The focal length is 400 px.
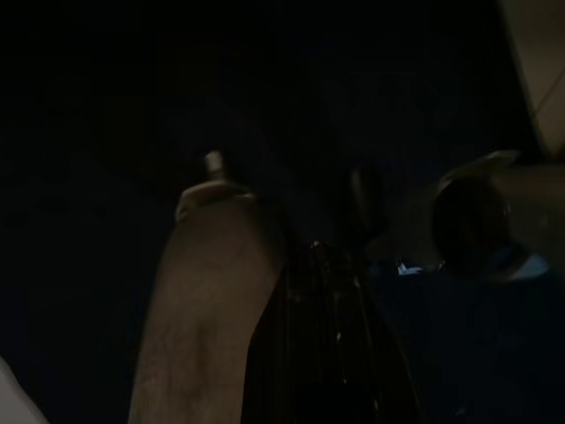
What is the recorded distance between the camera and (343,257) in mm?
86

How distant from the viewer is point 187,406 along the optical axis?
0.358 ft

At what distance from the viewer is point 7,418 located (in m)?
0.66

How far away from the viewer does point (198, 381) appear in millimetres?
113

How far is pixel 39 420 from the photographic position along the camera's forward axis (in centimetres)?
67.3

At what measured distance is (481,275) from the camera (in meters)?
0.33

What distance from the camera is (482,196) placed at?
30.9 centimetres

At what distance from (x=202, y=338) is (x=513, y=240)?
231mm

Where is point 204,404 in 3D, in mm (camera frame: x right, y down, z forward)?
(-21, 51, 106)

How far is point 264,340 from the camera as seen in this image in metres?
0.08

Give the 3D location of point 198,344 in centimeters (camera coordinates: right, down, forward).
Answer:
(-2.6, 4.1, 12.2)

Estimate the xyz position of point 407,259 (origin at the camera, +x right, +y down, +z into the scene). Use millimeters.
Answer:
(139, 53, 439)

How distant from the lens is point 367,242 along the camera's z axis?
0.66 metres
